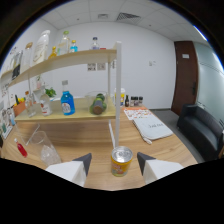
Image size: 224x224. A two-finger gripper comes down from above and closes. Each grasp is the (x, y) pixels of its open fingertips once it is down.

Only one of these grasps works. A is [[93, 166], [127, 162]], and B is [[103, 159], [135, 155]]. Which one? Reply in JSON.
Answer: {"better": "B", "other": "finger_hits_object"}

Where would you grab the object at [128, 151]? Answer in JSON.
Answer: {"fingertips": [[107, 158], [134, 161]]}

